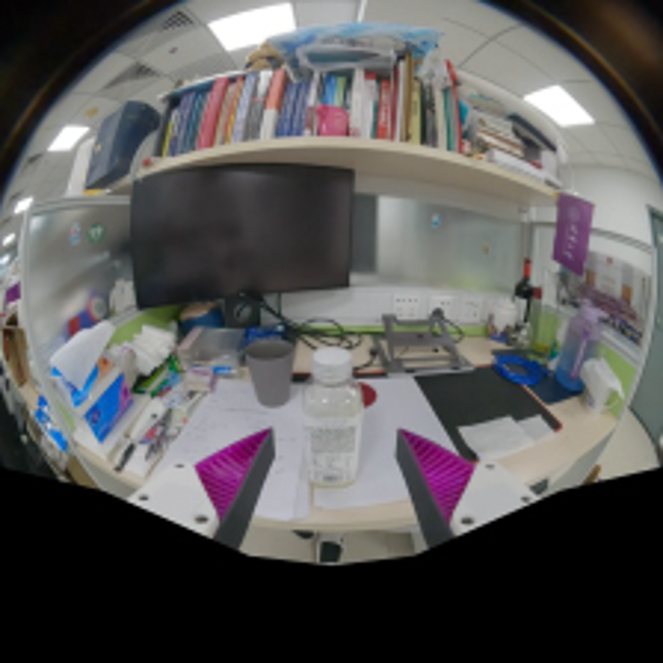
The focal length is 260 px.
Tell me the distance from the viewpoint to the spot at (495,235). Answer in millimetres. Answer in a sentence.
The depth is 678 millimetres.
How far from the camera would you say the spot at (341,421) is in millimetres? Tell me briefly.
237 millimetres.
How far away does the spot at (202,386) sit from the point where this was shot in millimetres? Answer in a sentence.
I'd estimate 446 millimetres.
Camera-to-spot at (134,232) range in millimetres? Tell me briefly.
Around 427 millimetres.
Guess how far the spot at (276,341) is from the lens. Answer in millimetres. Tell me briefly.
Depth: 464 millimetres.
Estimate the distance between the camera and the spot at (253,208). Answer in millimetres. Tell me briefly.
Close to 521 millimetres.
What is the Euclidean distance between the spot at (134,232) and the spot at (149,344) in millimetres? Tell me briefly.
Close to 266 millimetres.
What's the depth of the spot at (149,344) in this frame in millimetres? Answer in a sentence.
That's 468 millimetres.
